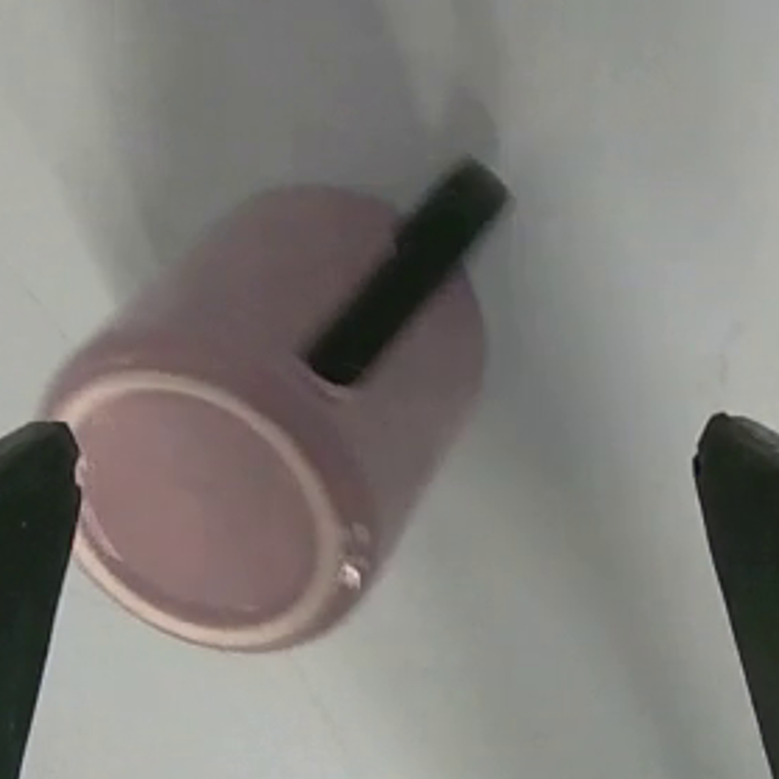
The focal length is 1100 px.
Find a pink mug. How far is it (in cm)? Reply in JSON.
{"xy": [275, 400], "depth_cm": 21.7}
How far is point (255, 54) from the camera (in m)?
0.28
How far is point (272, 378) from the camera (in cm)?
21.8
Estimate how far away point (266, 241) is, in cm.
26.0
